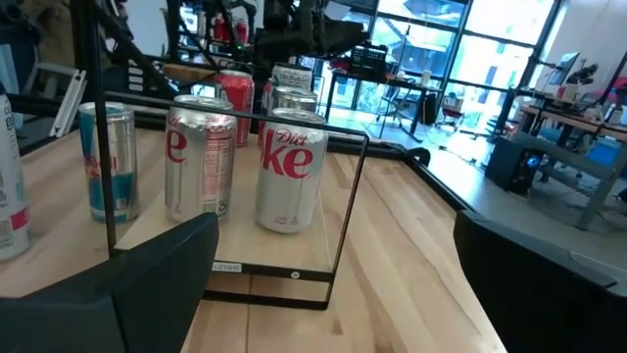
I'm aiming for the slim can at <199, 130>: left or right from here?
Left.

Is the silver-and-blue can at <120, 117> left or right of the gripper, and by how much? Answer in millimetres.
Left 216 millimetres.

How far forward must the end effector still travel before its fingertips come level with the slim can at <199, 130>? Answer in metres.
0.181 metres.

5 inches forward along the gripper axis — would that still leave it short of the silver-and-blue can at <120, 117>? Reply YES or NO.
YES.

